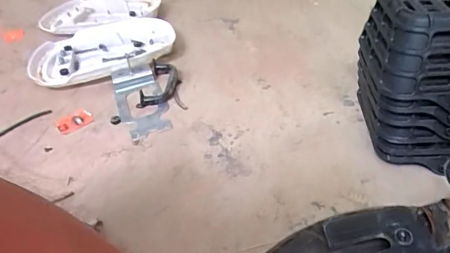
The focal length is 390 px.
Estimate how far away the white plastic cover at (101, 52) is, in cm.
104.7
